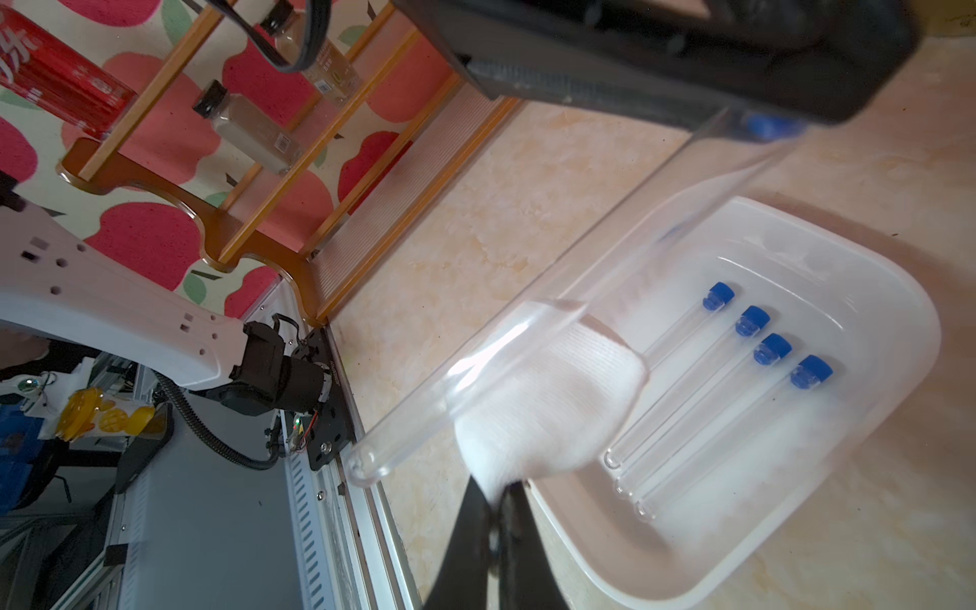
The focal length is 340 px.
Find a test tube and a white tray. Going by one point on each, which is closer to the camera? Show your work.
Test tube: pixel (754, 318), depth ≈ 25.9 cm
White tray: pixel (852, 312), depth ≈ 23.5 cm
Compare the depths: 23.5 < 25.9
Answer: white tray
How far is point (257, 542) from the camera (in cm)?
43.9
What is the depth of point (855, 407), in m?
0.218
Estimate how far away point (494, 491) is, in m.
0.081
